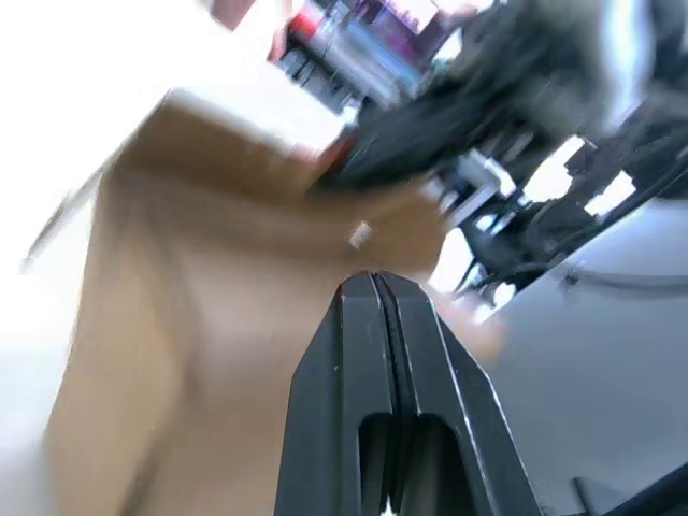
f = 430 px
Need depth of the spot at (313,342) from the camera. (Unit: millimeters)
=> Looks like 69 mm.
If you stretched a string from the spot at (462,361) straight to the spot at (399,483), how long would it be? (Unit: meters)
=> Looks like 0.021 m.
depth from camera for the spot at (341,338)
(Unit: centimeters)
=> Roughly 6.7 cm from the viewpoint.
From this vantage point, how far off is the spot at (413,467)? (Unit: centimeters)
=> I'd estimate 6.2 cm.
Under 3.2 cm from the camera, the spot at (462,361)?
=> nope
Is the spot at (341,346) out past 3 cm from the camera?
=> yep
